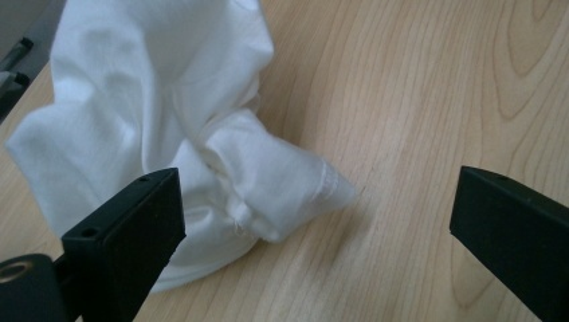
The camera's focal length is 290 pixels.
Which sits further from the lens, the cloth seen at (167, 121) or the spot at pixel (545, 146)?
spot at pixel (545, 146)
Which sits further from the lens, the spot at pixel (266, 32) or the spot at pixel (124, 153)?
spot at pixel (266, 32)
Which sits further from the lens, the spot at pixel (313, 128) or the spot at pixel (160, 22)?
spot at pixel (313, 128)
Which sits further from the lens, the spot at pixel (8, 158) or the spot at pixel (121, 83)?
spot at pixel (8, 158)
